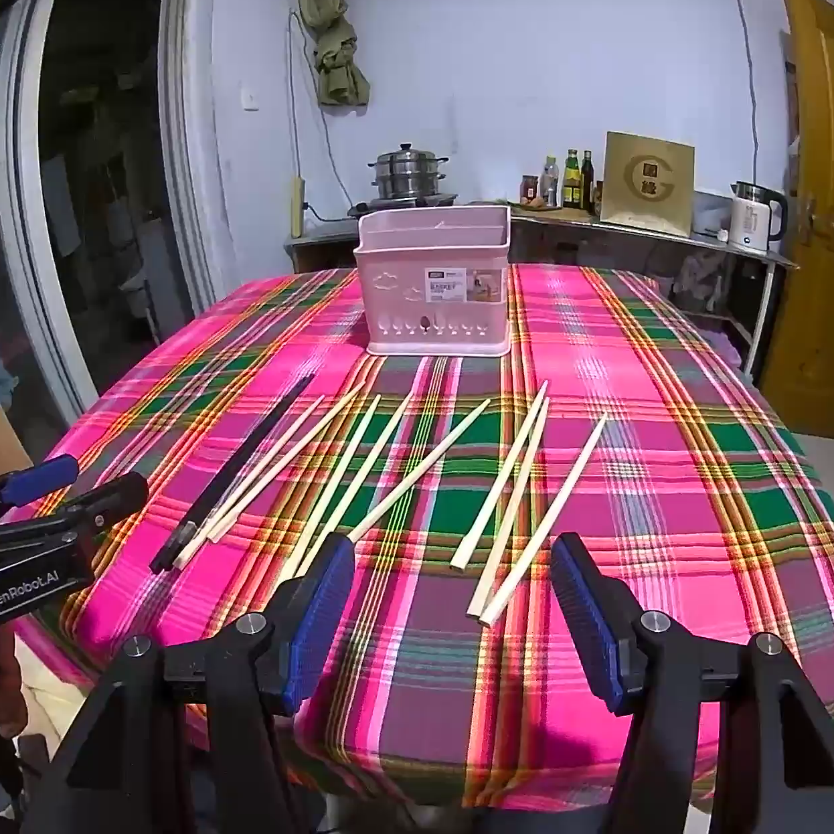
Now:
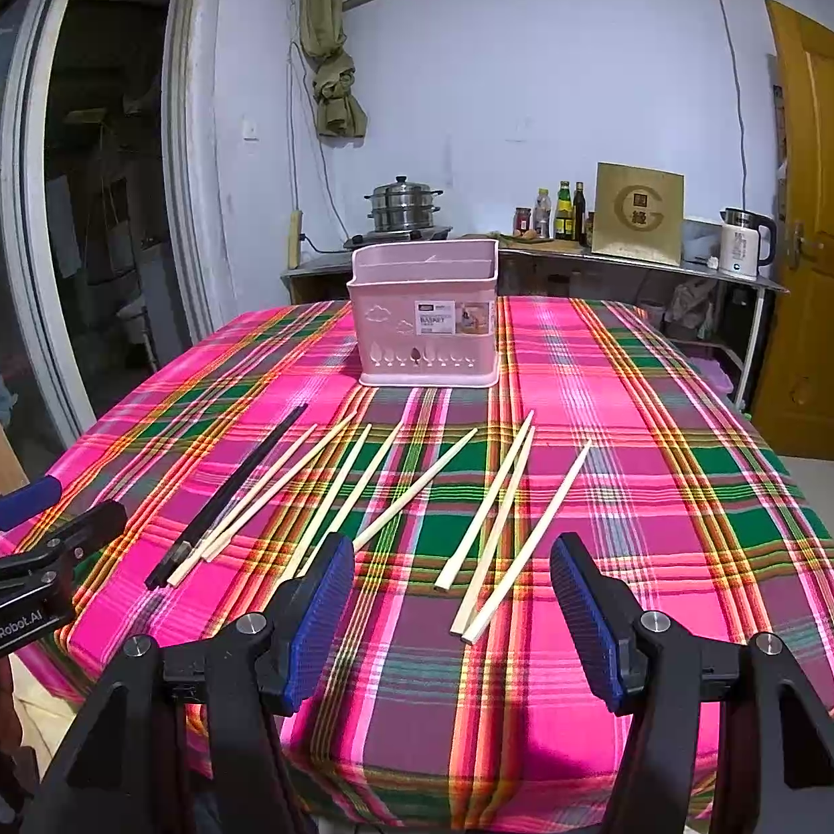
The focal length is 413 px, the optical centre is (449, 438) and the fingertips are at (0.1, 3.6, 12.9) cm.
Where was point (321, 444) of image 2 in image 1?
[329, 416]
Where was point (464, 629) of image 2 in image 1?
[482, 611]
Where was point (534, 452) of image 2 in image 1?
[549, 424]
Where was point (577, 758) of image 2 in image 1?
[596, 744]
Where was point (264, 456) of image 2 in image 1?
[270, 429]
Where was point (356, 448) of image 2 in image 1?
[365, 419]
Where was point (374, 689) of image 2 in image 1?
[389, 675]
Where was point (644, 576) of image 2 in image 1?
[662, 556]
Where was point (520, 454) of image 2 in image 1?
[535, 426]
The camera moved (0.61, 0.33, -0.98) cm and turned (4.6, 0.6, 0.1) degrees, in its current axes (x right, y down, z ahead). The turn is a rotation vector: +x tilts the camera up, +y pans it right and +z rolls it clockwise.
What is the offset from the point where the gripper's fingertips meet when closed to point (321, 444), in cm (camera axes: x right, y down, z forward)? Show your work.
In image 1: (329, 416)
Lens distortion: small
With the camera's turn undone = (329, 416) rotated by (-4.6, -0.6, -0.1) degrees = (324, 449)
Shift in y = 449 - 444 = 5 px, too small to triangulate
Estimated depth: about 33.3 cm
Right of the camera: about -10.7 cm
Down from the camera: about 0.5 cm
Offset = (right, down, depth) - fingertips = (-10.7, 0.5, 33.3) - (0.1, 3.6, 12.9) = (-10.8, -3.1, 20.4) cm
Is that point where the fingertips would close? no
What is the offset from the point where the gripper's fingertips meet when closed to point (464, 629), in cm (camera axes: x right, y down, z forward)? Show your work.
In image 1: (482, 611)
Lens distortion: too large to triangulate
Estimated depth: about 18.7 cm
Right of the camera: about 0.8 cm
Down from the camera: about 9.4 cm
Offset = (right, down, depth) - fingertips = (0.8, 9.4, 18.7) - (0.1, 3.6, 12.9) = (0.7, 5.8, 5.8) cm
Is that point where the fingertips would close? no
